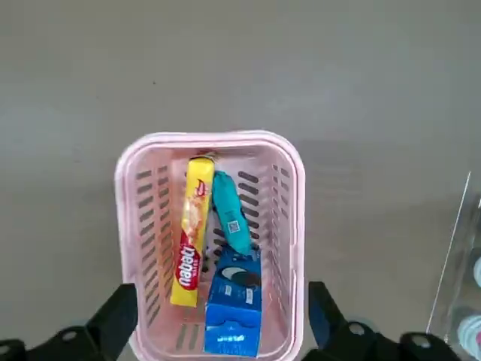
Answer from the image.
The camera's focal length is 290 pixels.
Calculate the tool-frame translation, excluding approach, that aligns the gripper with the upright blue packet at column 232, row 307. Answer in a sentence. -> The gripper should go 1 millimeter to the left and 91 millimeters down.
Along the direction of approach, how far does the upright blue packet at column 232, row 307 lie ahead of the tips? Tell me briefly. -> 132 millimeters.
